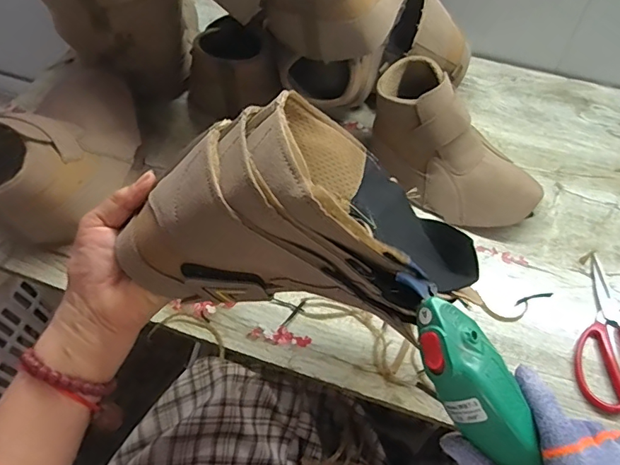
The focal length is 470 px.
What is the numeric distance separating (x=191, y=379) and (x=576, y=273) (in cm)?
46.5

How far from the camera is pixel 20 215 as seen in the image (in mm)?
507

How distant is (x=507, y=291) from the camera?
1.796 ft

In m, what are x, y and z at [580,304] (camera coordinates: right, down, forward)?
(0.317, 0.084, 0.532)

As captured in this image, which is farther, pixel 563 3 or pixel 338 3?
pixel 563 3

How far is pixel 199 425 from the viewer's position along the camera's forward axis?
471mm

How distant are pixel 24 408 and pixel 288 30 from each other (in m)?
0.454

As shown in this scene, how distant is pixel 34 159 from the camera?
1.601 feet

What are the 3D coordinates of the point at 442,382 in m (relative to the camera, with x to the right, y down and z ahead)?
(0.080, 0.090, 0.279)

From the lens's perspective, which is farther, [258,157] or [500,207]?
[500,207]

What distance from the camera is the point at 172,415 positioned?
50.1 centimetres

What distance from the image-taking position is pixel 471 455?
287 millimetres

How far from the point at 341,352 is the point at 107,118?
0.415m

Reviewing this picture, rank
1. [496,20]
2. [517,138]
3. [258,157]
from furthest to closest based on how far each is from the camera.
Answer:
[496,20] → [517,138] → [258,157]

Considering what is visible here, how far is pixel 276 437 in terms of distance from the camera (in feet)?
1.703

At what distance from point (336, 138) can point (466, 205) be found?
0.823 feet

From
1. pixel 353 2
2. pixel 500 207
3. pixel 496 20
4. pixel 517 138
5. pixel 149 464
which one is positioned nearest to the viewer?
pixel 149 464

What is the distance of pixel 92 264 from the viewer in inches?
13.42

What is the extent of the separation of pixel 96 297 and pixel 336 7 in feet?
1.208

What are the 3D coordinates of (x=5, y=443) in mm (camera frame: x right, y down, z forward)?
(-189, 132, 312)

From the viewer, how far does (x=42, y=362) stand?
12.91 inches

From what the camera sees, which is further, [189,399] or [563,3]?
[563,3]

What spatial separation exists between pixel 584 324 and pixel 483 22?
1.756 feet
